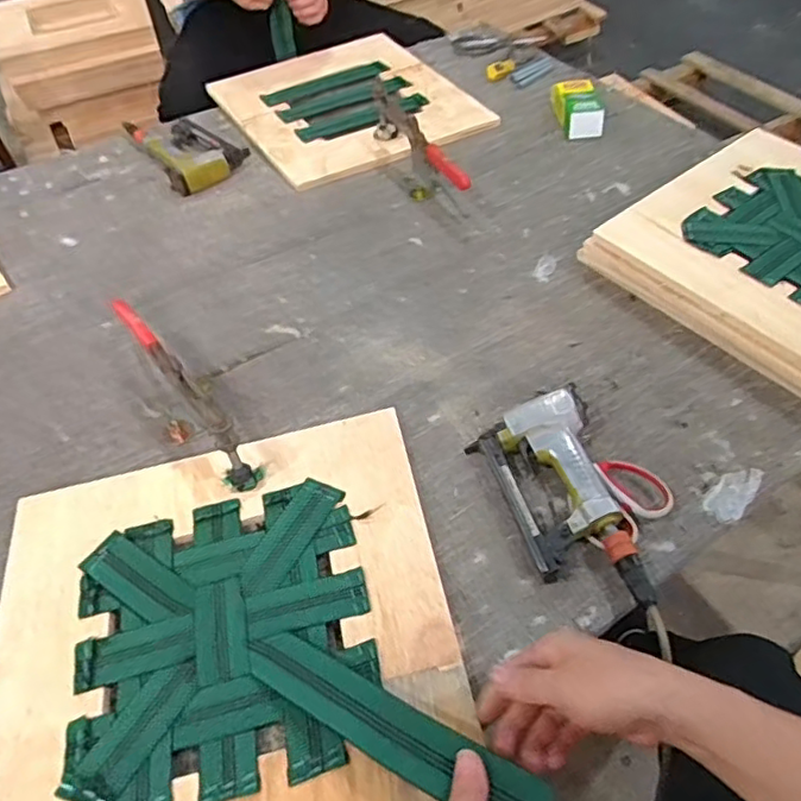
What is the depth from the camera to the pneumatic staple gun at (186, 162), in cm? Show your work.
Edge pixels: (122, 125), (228, 178)
Actual size parallel to the image plane ≈ 20.7 cm
Apparent size = √((228 − 122)² + (178 − 125)²) = 119 px
Focal length ≈ 670 px
Distance = focal length × actual size / apparent size = 670 × 20.7 / 119 = 116.5 cm
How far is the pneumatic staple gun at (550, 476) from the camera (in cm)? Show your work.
Edge pixels: (526, 402), (646, 608)
Actual size parallel to the image plane ≈ 24.7 cm
Apparent size = √((646 − 526)² + (608 − 402)²) = 238 px
Distance = focal length × actual size / apparent size = 670 × 24.7 / 238 = 69.5 cm
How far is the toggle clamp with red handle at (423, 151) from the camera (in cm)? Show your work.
Edge pixels: (373, 82), (467, 191)
Actual size parallel to the image plane ≈ 23.2 cm
Apparent size = √((467 − 373)² + (191 − 82)²) = 144 px
Distance = focal length × actual size / apparent size = 670 × 23.2 / 144 = 107.9 cm
